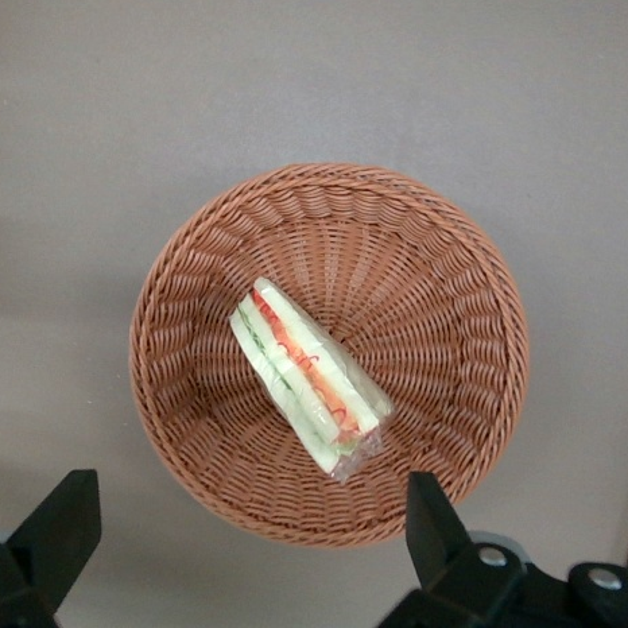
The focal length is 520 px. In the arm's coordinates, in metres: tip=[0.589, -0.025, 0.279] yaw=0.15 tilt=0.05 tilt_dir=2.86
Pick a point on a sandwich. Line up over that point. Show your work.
Sandwich: at (305, 376)
Where the gripper would land: (289, 347)
Error right in the image ≈ 0.012 m
Error up in the image ≈ -0.017 m
Image right, in the arm's axes = (cos(yaw), sin(yaw)) = (cos(0.15), sin(0.15)) = (0.989, 0.149)
Image up, in the arm's axes = (-sin(yaw), cos(yaw)) = (-0.149, 0.989)
Move = error right × image right + error up × image up = 0.012 × (0.989, 0.149) + (-0.017) × (-0.149, 0.989) = (0.014, -0.015) m
Target = tip + move = (0.589, -0.025) + (0.014, -0.015) = (0.603, -0.040) m
Distance to move = √(0.014² + (-0.015)²) = 0.021 m
Lined up to begin with (within 0.02 m)? 0.021 ≥ 0.02, so no
